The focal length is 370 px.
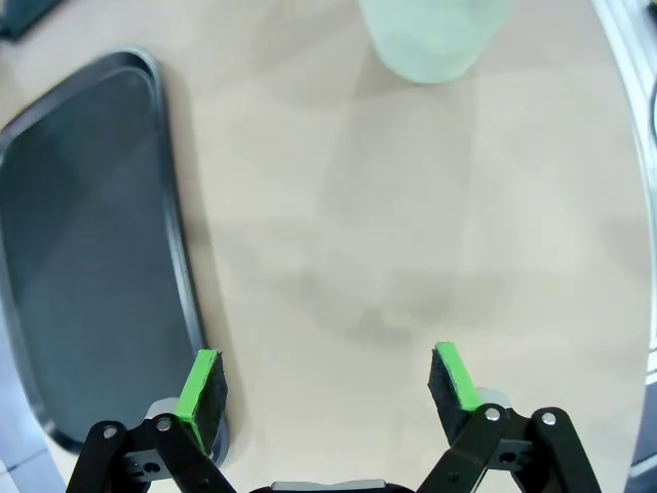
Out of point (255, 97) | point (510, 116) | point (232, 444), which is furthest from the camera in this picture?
point (232, 444)

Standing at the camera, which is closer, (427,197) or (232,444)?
(427,197)

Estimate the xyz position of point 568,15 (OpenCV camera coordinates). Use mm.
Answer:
(165, -162, 177)

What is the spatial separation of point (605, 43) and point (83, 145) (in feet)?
1.332

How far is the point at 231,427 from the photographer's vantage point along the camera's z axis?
25.1 centimetres

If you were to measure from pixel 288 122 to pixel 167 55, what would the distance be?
0.385 ft

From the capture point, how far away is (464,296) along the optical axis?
0.695 ft

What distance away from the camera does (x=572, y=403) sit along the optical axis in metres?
0.202

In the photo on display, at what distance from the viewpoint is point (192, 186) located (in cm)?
23.9

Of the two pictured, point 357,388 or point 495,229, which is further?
point 357,388

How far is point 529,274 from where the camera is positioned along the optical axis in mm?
203

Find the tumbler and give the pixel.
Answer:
(430, 36)

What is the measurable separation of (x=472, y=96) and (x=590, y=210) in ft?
0.338

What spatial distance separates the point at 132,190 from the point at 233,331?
12.7 centimetres

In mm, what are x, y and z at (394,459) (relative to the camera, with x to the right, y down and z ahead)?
(47, 144, 229)

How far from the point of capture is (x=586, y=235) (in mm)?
192

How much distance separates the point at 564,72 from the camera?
18.4cm

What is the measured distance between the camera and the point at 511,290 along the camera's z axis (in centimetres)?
20.6
